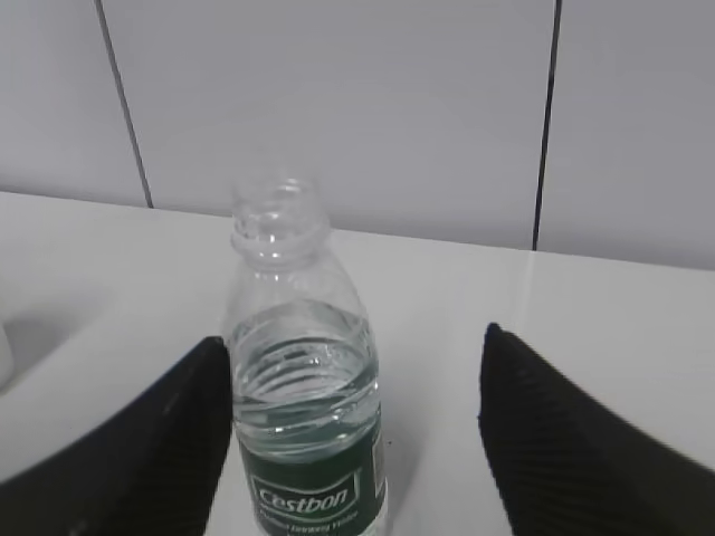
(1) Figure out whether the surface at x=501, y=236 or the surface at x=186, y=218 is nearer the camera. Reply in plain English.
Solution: The surface at x=501, y=236, I think.
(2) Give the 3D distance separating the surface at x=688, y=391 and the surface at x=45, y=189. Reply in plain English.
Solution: I get 67.3 centimetres.
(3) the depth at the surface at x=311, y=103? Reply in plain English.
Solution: Depth: 48.6 centimetres.
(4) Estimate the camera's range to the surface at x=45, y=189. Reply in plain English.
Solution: It's 65.5 centimetres away.
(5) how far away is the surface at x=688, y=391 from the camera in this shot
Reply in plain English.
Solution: Roughly 32.1 centimetres.
